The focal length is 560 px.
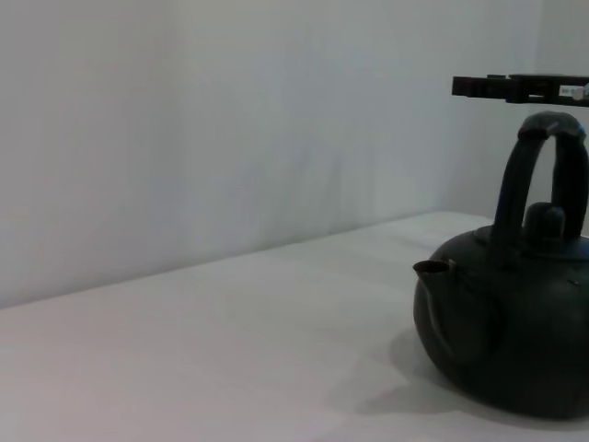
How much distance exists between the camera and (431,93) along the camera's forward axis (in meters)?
0.75

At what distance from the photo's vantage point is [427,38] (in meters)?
0.71

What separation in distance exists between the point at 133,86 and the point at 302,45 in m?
0.19

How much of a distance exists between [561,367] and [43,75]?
0.39m

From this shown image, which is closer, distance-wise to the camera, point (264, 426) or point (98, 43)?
point (264, 426)

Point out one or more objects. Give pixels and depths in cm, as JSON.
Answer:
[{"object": "handle", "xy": [571, 180], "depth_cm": 32.8}]

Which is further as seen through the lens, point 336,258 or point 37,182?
point 336,258

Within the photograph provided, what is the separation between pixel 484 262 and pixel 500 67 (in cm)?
64.7

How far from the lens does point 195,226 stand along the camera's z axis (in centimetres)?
53.9

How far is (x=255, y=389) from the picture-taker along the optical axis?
32.8cm

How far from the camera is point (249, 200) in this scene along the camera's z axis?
22.74 inches

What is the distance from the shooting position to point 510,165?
0.965 feet

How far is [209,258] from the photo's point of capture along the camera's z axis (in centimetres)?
55.9

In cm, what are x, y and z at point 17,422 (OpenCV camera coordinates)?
(-13.9, 10.2, 29.0)

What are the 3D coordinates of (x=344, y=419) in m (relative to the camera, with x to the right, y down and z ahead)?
(0.030, 0.105, 0.303)

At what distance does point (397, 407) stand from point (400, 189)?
0.47m

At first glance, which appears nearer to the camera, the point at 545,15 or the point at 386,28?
the point at 386,28

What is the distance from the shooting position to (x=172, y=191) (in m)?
0.51
